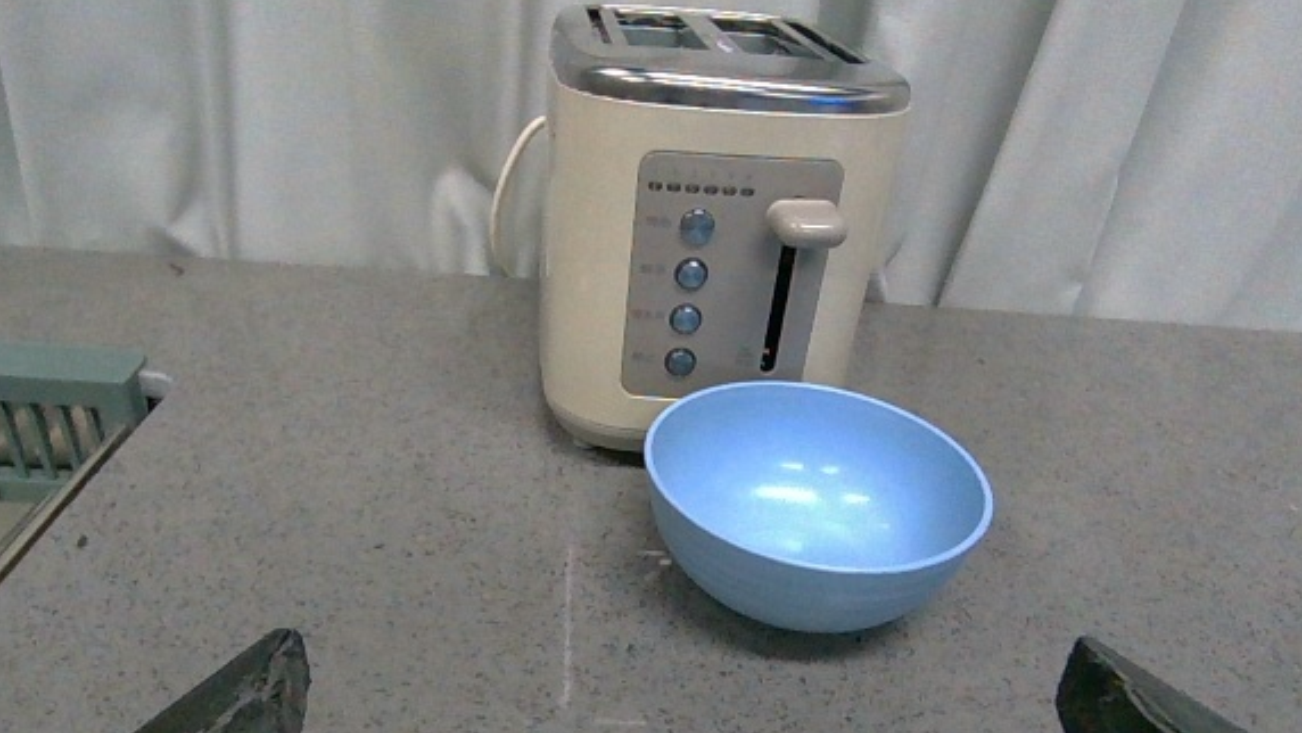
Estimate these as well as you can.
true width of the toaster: 15.0 cm
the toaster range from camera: 37.0 cm
